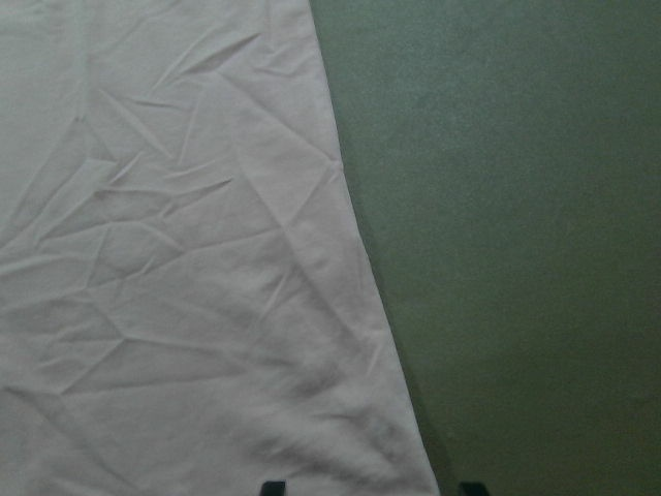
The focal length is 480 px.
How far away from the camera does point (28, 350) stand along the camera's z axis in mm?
190

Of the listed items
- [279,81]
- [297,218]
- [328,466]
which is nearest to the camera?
[328,466]

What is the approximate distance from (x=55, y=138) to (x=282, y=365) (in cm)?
14.8

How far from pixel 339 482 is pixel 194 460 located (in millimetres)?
53

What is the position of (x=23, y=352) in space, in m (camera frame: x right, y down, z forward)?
(-0.123, 0.043, 0.190)

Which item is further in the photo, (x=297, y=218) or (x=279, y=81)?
(x=279, y=81)

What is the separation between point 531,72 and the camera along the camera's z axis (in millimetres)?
206

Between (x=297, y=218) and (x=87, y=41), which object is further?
(x=87, y=41)

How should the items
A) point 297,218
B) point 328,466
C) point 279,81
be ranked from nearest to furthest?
point 328,466
point 297,218
point 279,81

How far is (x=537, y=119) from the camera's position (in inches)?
7.84

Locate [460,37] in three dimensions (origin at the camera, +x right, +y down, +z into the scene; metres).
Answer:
(0.058, -0.094, 0.214)

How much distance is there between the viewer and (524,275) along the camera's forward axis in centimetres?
18.1

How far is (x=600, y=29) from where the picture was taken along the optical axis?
20.9cm

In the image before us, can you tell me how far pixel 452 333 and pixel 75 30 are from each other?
229 millimetres

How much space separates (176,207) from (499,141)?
13.8 centimetres

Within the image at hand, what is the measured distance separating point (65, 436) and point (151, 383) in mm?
37

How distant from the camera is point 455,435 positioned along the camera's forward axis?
167 millimetres

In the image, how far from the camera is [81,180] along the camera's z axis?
210 mm

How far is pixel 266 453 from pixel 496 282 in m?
0.105

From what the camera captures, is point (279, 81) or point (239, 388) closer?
point (239, 388)

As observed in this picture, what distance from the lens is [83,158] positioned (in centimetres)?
21.4

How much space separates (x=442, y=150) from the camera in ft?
0.654

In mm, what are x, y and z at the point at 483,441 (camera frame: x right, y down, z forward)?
(53, 68, 165)
